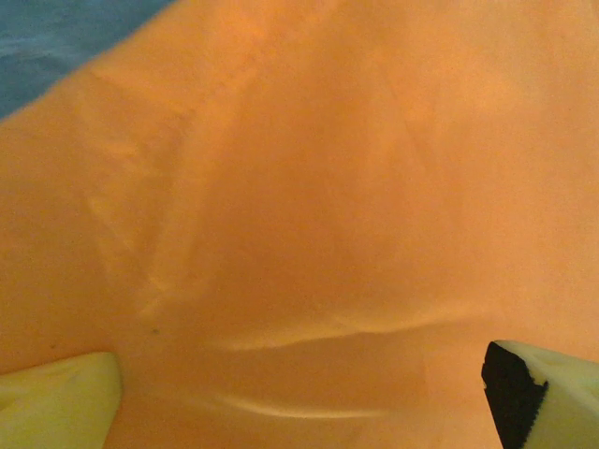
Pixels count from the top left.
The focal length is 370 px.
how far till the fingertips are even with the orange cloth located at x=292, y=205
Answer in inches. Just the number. 1.5
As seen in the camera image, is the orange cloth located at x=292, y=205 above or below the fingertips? above
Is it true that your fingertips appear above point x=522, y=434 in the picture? yes
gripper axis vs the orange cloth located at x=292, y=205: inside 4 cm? yes
